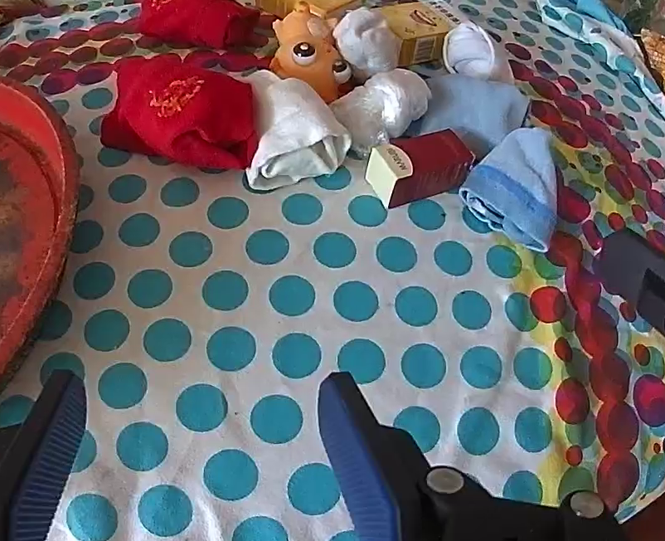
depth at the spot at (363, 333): 26.6 cm
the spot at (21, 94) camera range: 28.2 cm
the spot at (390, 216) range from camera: 31.1 cm
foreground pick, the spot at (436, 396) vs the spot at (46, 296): the spot at (46, 296)
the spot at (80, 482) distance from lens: 20.0 cm
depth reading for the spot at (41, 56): 36.7 cm
